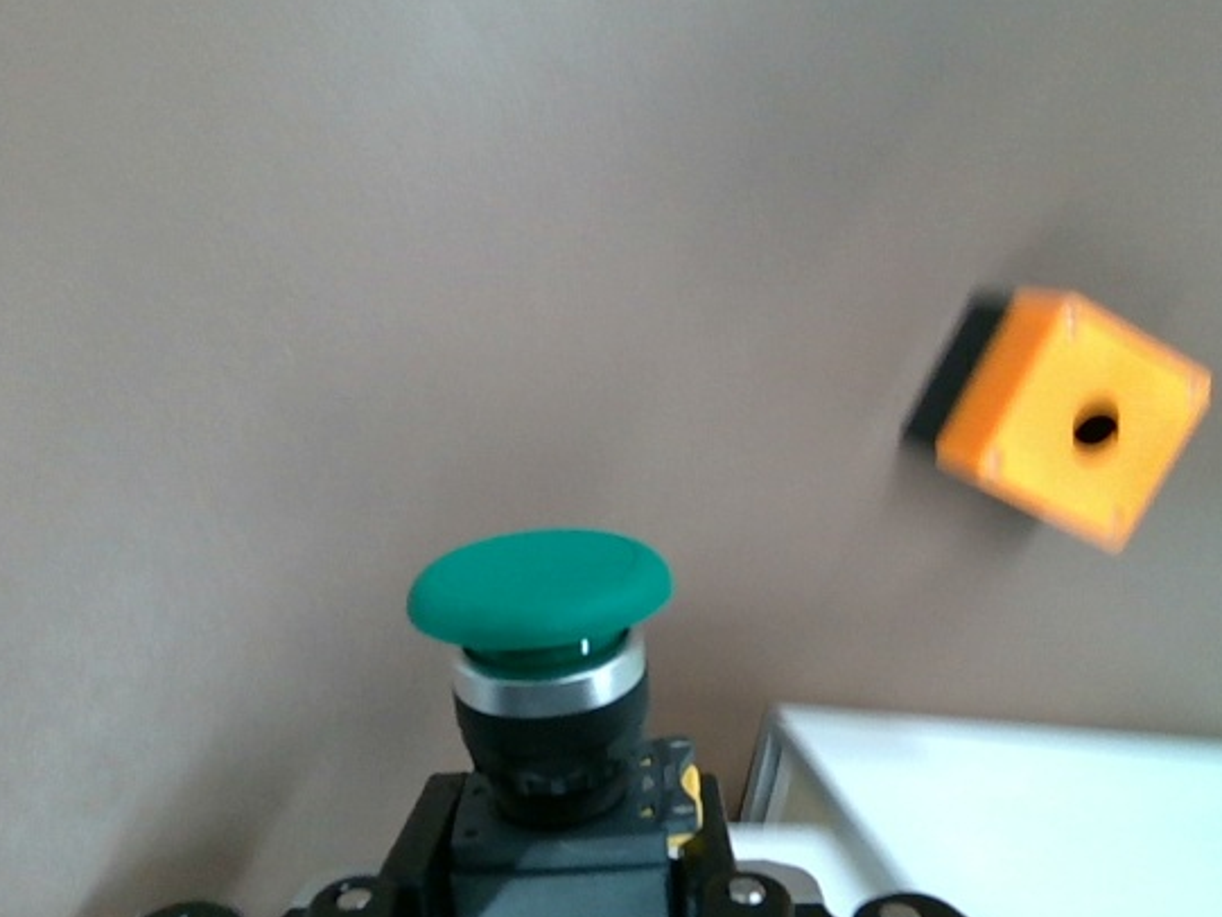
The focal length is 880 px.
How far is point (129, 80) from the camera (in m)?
0.296
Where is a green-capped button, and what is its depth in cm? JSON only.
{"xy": [536, 588], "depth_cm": 13.0}
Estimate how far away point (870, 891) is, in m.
0.319
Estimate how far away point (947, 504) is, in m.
0.407
